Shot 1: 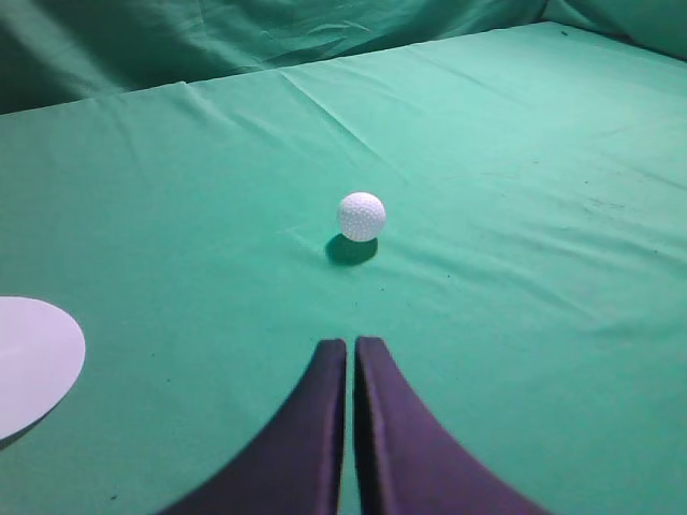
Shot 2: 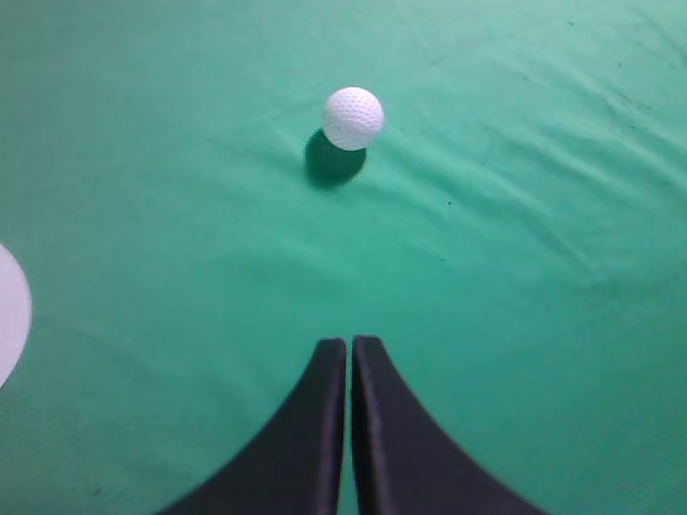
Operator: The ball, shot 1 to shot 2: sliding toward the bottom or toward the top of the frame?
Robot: toward the top
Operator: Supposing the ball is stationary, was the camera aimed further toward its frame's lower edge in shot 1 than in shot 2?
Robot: no
